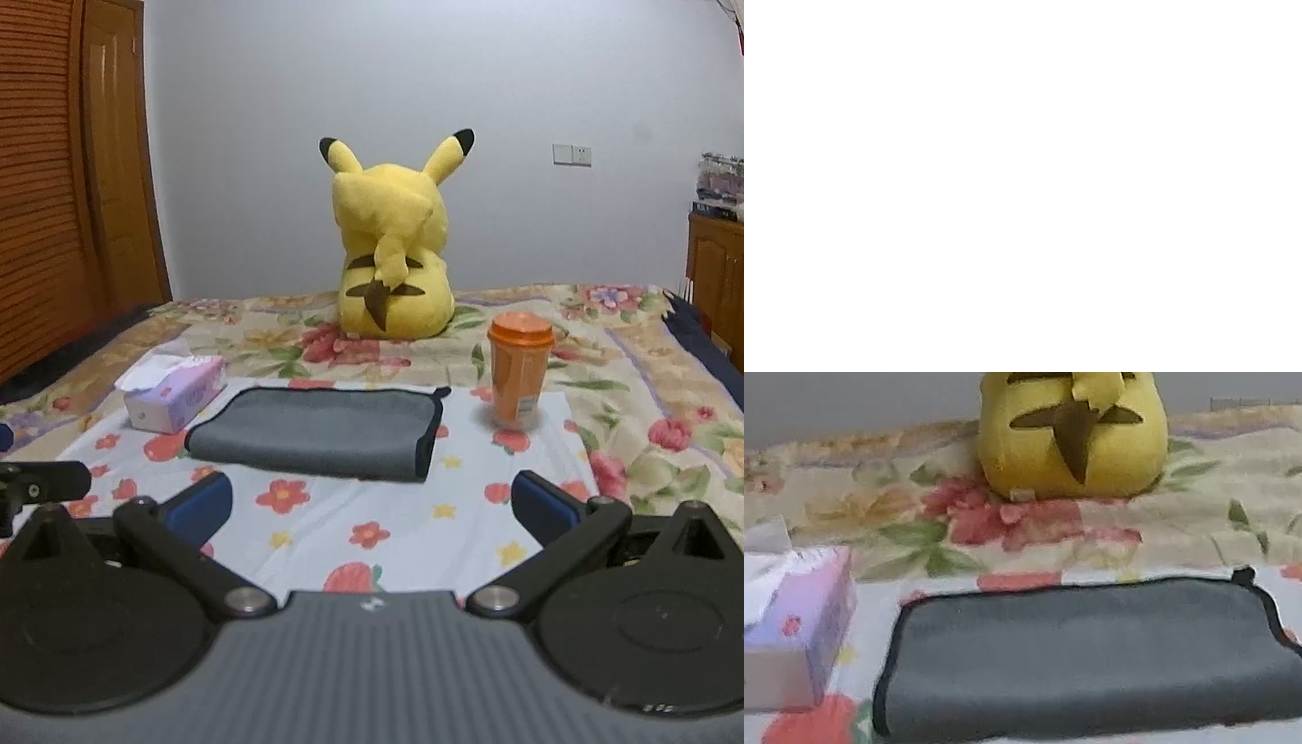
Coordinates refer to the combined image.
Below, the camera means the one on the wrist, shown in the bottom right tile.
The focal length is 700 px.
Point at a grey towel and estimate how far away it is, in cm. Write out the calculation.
Position in the image: (1092, 663)
Endpoints: (878, 678), (1297, 642)
Apparent size = √((1297 - 878)² + (678 - 642)²) = 421 px
Actual size ≈ 30.5 cm
Distance = focal length × actual size / apparent size = 700 × 30.5 / 421 = 50.7 cm
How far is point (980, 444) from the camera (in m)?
0.836
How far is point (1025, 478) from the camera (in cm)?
79.8
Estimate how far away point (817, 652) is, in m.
0.456
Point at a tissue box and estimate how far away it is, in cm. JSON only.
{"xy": [773, 631], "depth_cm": 43.5}
